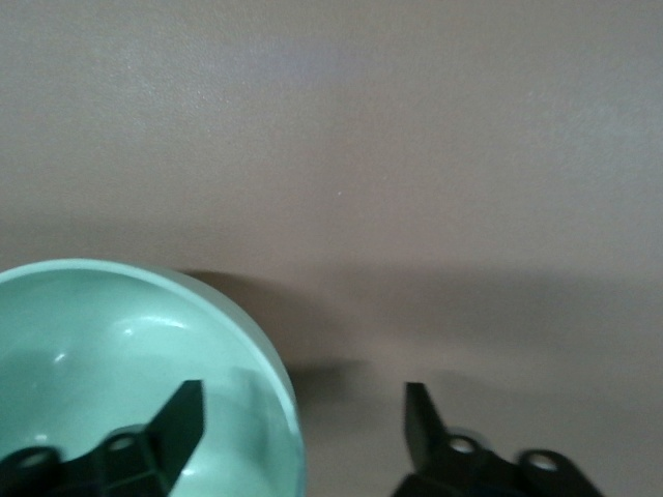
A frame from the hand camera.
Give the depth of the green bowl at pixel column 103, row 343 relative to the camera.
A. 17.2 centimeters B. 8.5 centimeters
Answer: A. 17.2 centimeters
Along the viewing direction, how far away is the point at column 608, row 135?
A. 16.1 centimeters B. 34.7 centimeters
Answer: A. 16.1 centimeters
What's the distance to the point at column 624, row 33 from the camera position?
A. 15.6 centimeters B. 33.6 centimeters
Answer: A. 15.6 centimeters
